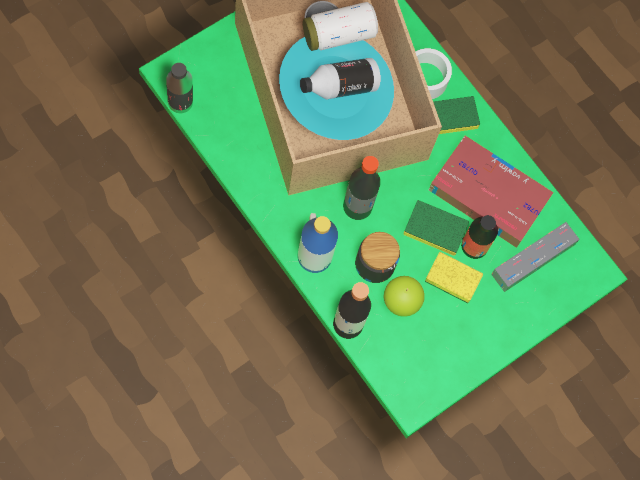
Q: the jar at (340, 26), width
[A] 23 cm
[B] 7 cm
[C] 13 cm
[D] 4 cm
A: B
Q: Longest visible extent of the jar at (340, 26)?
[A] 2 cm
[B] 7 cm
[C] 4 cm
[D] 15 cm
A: D
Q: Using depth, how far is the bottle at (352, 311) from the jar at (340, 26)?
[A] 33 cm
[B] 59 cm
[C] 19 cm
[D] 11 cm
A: B
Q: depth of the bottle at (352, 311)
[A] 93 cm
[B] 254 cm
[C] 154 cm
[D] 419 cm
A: B
